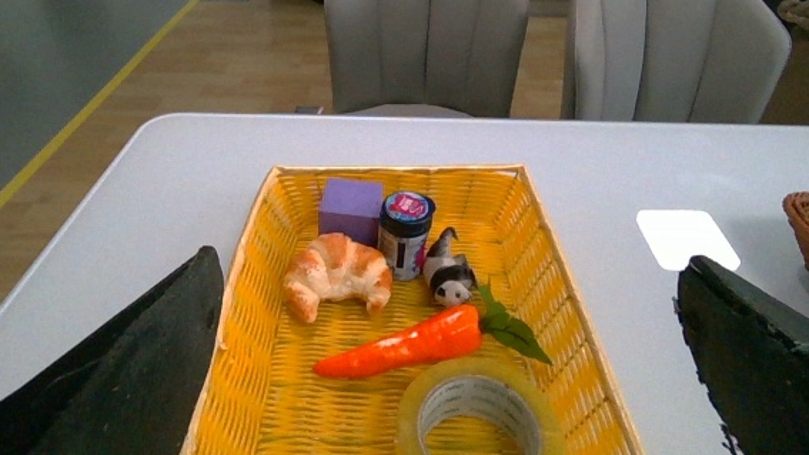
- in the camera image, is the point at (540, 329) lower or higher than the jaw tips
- Lower
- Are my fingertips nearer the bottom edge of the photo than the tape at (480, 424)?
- No
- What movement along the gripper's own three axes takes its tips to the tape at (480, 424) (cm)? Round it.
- Right: 6 cm / down: 32 cm / forward: 19 cm
